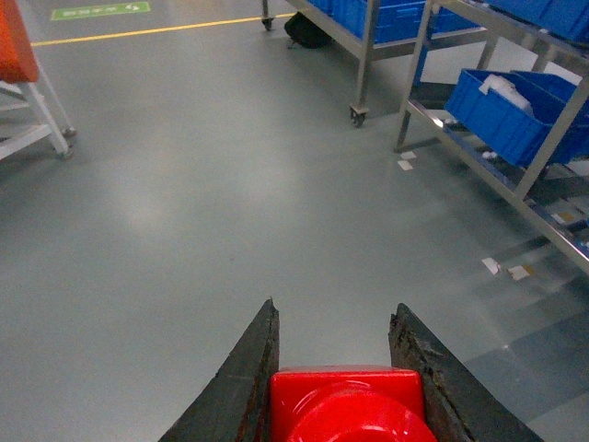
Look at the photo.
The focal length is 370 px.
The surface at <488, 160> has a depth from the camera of 133 cm.
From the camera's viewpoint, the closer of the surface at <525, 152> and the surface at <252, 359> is the surface at <252, 359>.
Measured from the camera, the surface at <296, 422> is 7 cm away.
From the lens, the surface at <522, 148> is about 123 cm away.
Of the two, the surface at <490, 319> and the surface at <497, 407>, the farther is the surface at <490, 319>.
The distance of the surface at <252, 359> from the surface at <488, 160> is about 146 cm.
